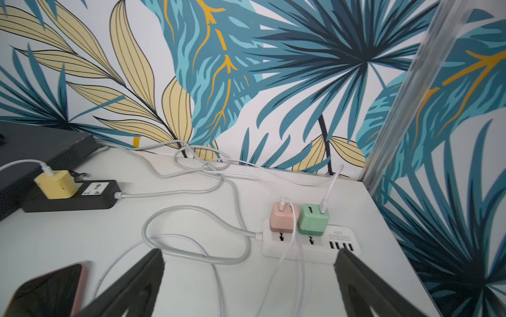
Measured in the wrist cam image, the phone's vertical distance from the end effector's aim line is 171 mm down.
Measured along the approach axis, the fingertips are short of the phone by 69 mm.
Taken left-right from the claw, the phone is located 264 mm to the left.
